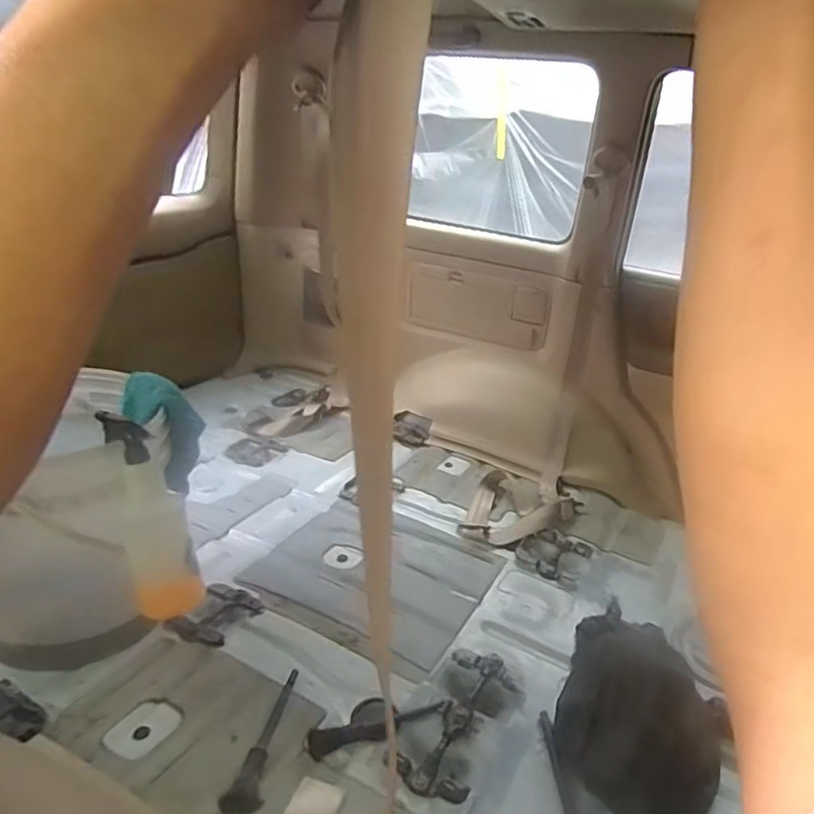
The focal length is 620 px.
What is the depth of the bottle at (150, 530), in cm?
88.6
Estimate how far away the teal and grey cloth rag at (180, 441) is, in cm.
102.2
